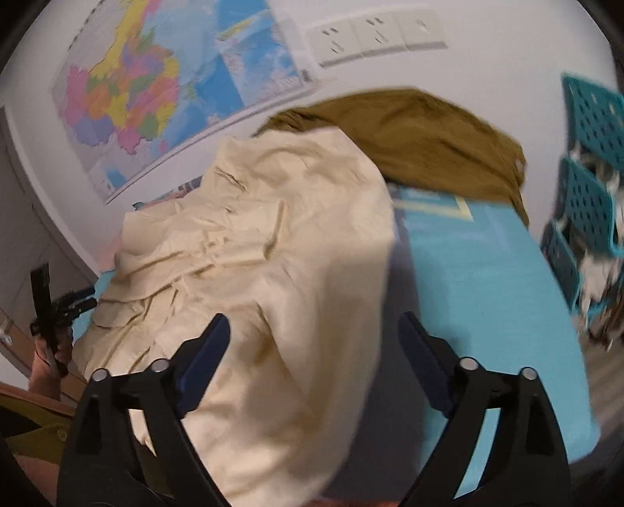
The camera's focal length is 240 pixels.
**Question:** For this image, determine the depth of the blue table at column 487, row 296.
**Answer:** 15.3 cm

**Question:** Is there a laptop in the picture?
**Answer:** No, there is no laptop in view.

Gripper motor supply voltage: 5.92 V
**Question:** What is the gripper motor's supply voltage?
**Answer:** The gripper motor's supply voltage is 5.92 V.

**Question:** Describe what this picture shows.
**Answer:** Crumpled cream and brown cloth lies on a light blue surface against a white wall with a colourful map and power sockets, with teal baskets on the right and a black gripper in the foreground.

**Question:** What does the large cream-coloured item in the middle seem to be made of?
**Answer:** It seems to be made of soft fabric.

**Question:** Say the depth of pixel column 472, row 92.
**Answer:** 31.7 cm

